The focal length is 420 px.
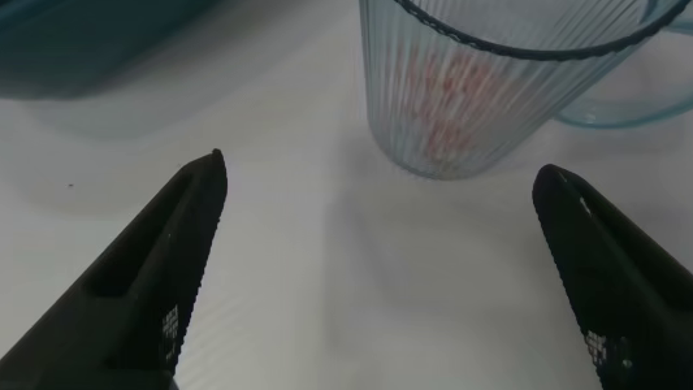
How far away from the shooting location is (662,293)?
0.081 meters

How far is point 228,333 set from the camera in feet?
0.593

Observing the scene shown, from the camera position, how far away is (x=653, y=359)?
7.5cm

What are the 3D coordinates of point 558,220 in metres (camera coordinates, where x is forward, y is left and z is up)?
(0.114, -0.057, -0.007)

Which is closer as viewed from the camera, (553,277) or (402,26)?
(402,26)

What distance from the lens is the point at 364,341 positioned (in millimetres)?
181

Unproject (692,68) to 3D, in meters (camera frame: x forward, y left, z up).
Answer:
(0.220, -0.181, 0.066)

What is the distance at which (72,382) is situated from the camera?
6.2 centimetres

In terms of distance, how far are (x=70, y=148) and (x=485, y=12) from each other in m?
0.219

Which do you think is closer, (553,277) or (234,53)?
(553,277)

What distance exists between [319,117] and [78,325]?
155 mm

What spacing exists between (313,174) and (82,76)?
0.387 feet

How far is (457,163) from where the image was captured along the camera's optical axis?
16.9cm

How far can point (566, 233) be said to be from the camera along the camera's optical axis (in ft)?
0.359

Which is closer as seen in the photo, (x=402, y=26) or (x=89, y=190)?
(x=402, y=26)

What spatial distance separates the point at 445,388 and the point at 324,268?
7.1 cm

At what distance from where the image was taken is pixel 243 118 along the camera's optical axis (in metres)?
0.209

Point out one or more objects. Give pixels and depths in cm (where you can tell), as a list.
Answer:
- solid [451, 96]
- light-blue ribbed cup [516, 59]: 9.3 cm
